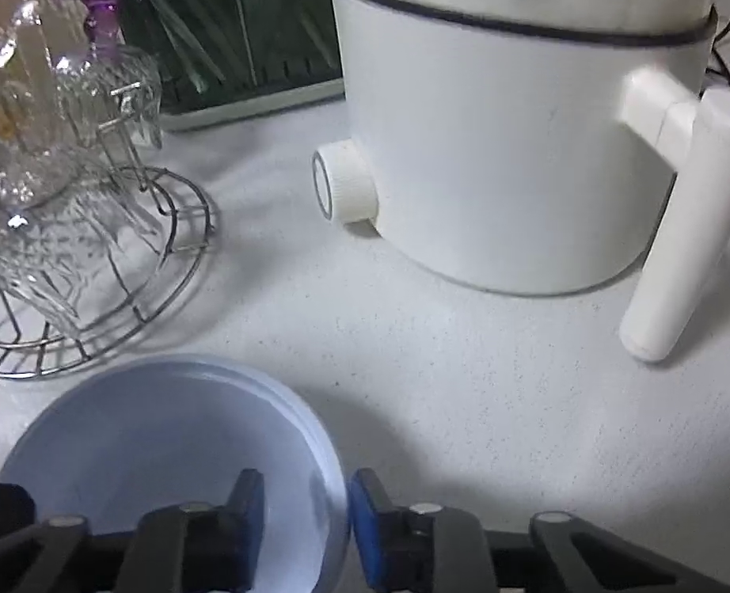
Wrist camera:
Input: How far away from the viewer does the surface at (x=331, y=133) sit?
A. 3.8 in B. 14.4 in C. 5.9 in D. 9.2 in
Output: B
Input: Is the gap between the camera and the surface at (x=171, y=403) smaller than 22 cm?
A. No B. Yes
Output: B
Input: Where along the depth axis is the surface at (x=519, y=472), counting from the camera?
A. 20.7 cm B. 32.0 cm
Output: A
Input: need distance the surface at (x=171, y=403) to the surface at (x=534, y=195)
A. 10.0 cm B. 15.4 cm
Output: B
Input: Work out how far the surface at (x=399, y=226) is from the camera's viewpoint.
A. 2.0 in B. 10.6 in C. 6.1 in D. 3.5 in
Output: B
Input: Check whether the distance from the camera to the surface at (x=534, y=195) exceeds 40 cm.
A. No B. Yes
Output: A
